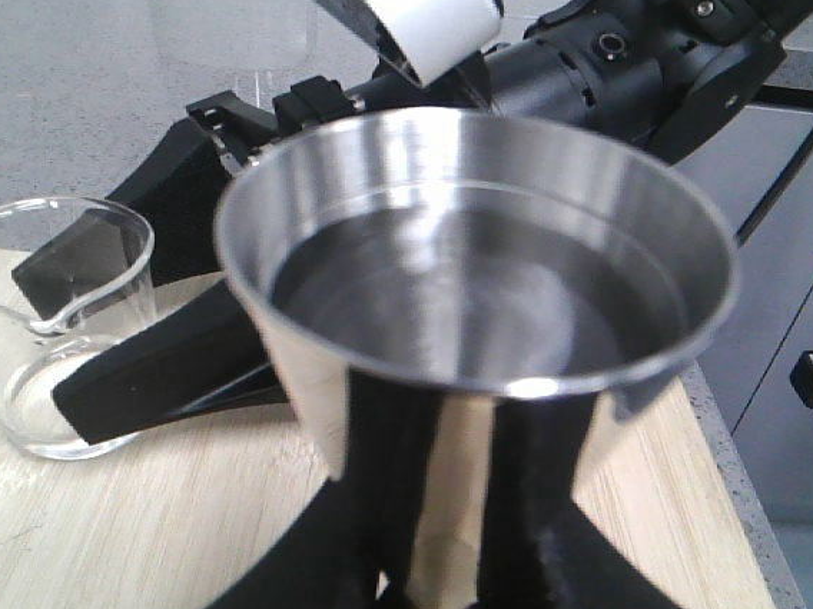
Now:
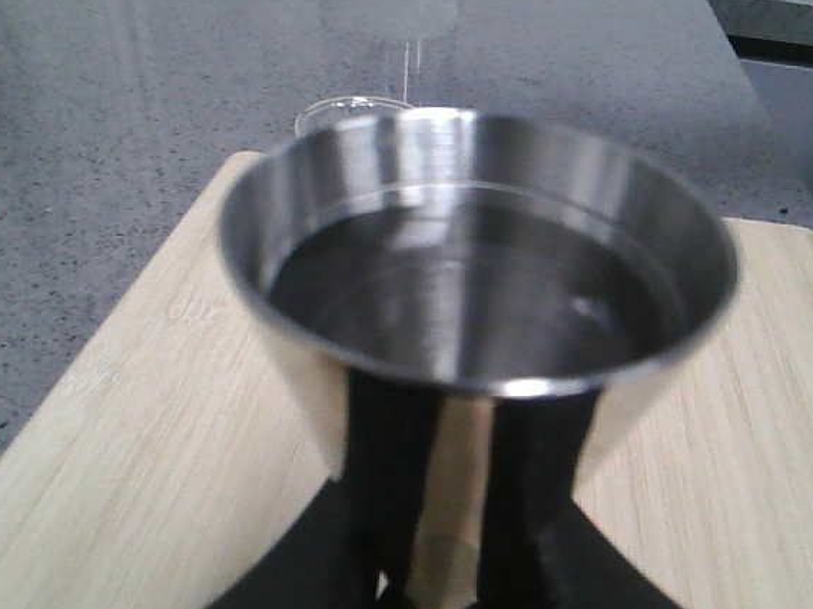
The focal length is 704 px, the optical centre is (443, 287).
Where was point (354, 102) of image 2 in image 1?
hidden
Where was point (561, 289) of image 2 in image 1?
moved
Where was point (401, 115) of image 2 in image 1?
moved
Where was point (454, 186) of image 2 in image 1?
moved
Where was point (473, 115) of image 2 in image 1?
moved
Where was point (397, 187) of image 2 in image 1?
moved
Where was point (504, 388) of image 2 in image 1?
moved
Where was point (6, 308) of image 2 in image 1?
out of view
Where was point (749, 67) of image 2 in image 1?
hidden
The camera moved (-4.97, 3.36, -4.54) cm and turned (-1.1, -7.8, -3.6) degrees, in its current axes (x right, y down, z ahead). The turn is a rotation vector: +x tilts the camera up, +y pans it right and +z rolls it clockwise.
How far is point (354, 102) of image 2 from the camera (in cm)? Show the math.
In image 1: hidden, so can't triangulate
Estimated depth ≈ 42.9 cm
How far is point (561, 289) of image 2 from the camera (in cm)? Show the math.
In image 1: it moved, so can't triangulate
Estimated depth ≈ 10.6 cm
